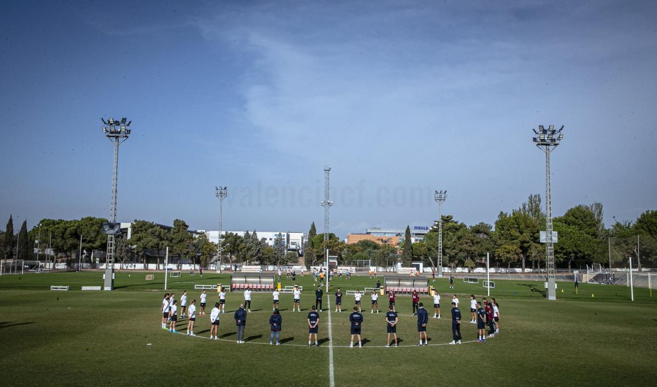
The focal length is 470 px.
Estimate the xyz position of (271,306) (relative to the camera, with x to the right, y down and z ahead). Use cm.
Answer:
(-442, 887, 3691)

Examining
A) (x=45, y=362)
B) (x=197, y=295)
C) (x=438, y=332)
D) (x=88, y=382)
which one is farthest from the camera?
(x=197, y=295)

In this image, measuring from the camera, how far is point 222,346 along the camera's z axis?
789 inches

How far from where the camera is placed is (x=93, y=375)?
48.9 ft

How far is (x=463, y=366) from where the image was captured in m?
17.0

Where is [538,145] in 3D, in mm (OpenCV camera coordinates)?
(21986, -5016, 49500)

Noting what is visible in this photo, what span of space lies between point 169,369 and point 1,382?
4.75m

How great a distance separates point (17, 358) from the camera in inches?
679

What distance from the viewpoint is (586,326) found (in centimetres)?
2817

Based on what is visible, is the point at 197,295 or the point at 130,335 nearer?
the point at 130,335

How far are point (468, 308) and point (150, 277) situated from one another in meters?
47.0

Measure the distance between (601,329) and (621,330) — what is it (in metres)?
0.98

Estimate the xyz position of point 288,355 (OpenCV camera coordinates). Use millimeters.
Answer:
(-1544, 6315, 18391)

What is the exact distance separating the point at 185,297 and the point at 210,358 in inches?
432

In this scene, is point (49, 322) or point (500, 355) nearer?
point (500, 355)

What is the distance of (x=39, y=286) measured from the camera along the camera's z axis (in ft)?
182

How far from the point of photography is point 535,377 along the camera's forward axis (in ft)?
51.2

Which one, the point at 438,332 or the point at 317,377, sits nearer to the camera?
the point at 317,377

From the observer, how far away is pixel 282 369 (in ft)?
52.7

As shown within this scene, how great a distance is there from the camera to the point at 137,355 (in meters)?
18.0

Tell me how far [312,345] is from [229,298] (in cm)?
2341

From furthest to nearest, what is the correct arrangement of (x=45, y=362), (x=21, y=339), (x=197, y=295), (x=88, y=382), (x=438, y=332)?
(x=197, y=295)
(x=438, y=332)
(x=21, y=339)
(x=45, y=362)
(x=88, y=382)

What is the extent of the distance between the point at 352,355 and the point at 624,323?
21.2 metres
